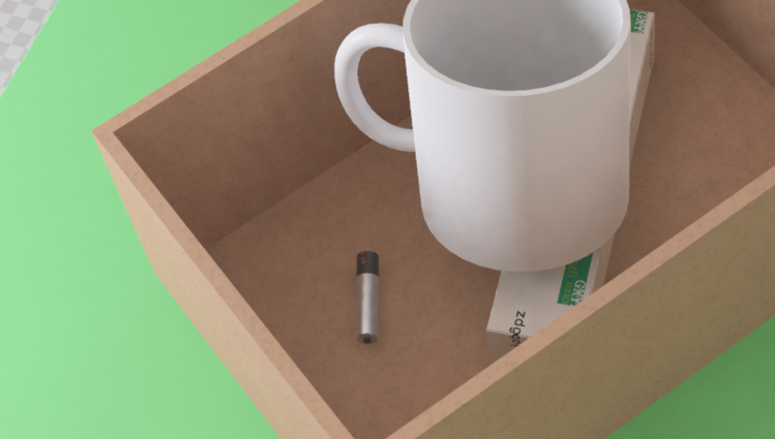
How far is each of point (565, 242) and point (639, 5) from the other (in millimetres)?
198

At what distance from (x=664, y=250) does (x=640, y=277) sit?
0.016 meters

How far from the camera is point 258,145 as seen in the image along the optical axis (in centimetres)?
81.7

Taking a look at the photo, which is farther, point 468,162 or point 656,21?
point 656,21

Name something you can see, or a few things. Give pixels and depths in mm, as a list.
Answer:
- mug (512, 145): 705 mm

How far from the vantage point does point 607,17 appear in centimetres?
74.1

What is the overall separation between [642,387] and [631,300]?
8.4 cm

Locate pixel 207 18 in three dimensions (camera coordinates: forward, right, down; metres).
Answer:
(0.928, -0.094, -0.105)

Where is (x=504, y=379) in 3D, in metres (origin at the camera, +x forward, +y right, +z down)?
(0.669, 0.044, 0.060)

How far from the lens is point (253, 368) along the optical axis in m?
0.736

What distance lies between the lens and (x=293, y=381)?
26.57 inches

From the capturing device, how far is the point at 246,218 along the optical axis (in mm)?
852

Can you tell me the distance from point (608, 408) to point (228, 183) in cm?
20.5

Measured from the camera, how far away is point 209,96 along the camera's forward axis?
2.525ft

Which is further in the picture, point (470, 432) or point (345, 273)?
point (345, 273)

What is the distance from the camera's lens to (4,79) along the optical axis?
1720 millimetres

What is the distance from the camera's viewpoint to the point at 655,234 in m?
0.826

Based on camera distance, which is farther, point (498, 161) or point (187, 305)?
point (187, 305)
